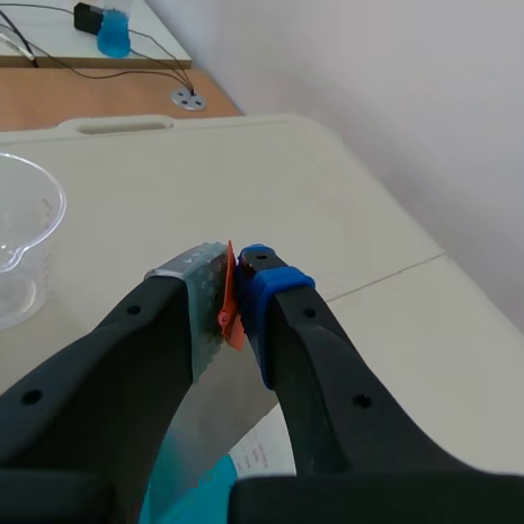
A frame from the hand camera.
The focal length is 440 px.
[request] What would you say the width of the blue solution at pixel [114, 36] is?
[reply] Approximately 62 millimeters.
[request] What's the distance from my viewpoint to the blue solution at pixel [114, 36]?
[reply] Approximately 912 millimeters.
